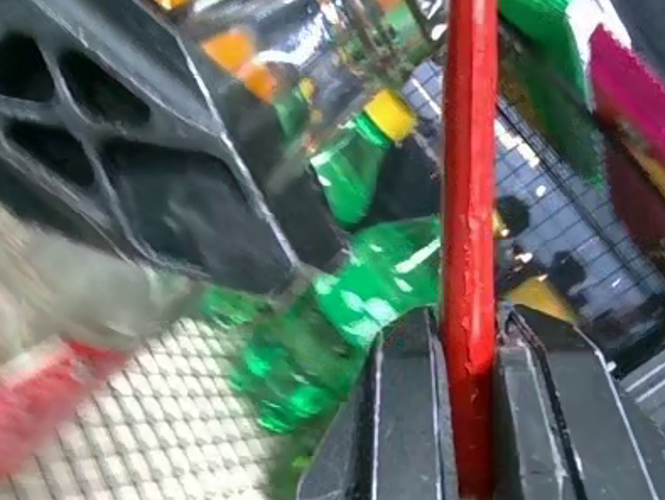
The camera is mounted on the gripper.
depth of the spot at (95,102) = 8 cm
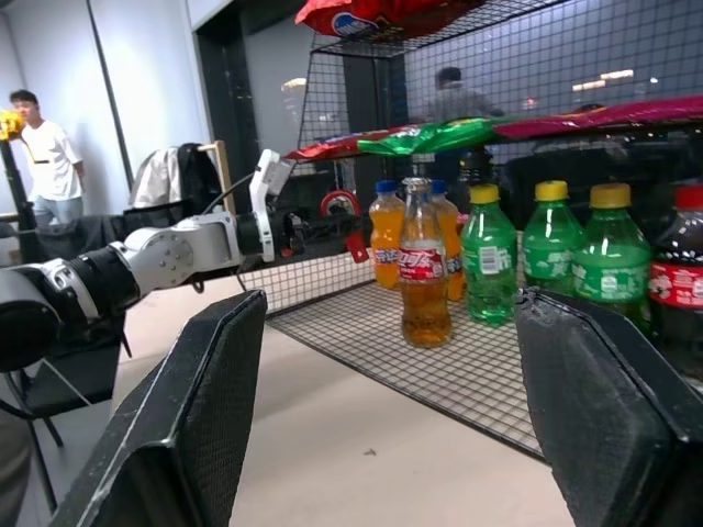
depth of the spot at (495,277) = 46 cm
